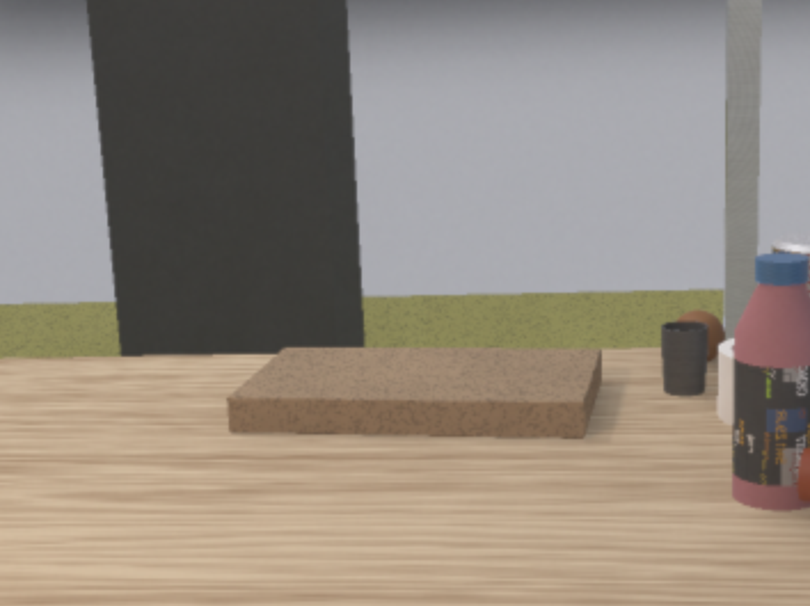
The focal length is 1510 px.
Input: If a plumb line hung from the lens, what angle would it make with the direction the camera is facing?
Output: about 78°
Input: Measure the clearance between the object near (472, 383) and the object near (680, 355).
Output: about 47 millimeters
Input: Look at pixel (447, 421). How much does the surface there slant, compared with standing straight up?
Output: about 0°
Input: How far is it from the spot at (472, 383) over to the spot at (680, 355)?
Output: about 157 millimeters
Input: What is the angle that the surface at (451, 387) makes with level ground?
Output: about 0°
